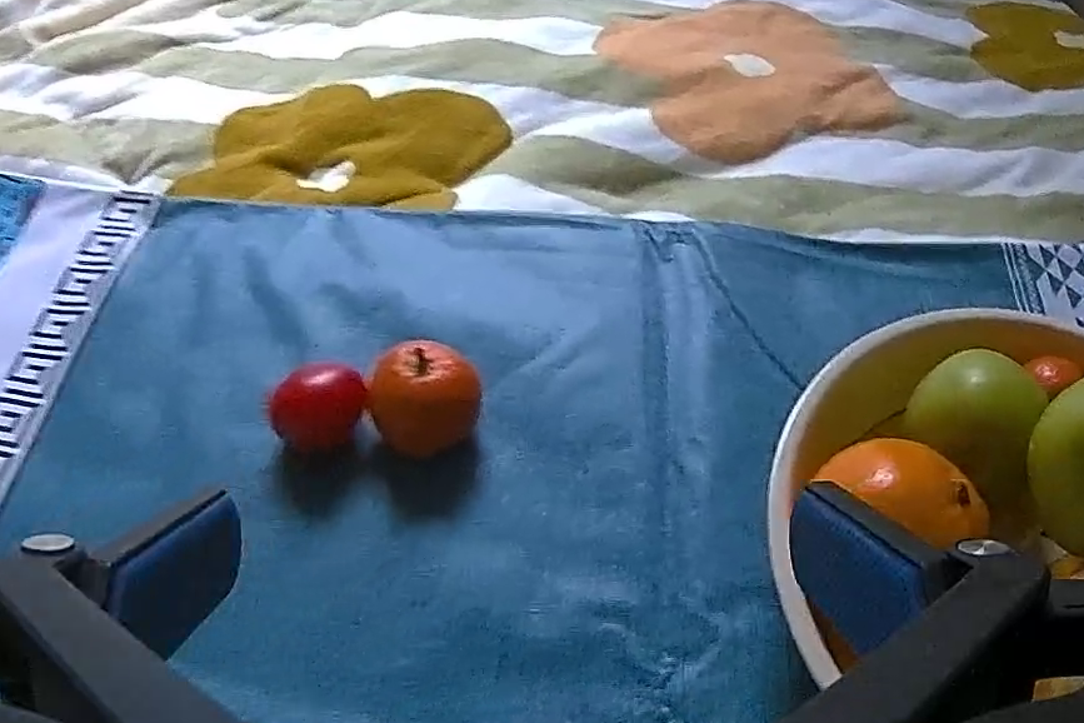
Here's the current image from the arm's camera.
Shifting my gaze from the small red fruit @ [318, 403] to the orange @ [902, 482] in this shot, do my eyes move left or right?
right
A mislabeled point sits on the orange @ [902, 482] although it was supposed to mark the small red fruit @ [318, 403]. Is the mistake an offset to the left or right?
right
